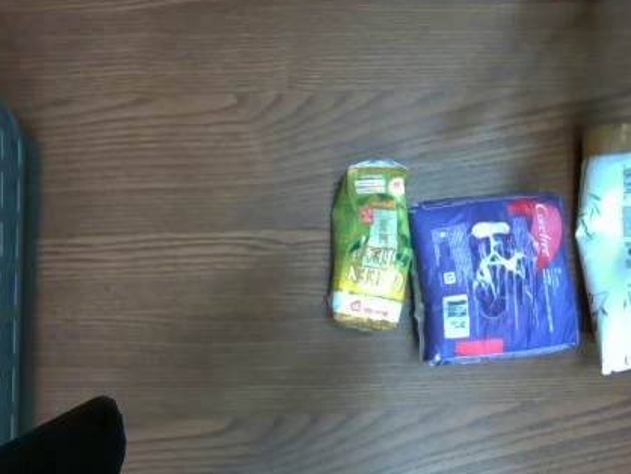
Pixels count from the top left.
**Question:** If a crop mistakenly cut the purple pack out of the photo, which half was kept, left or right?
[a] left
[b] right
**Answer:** a

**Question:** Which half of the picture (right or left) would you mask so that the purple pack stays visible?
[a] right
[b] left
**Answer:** b

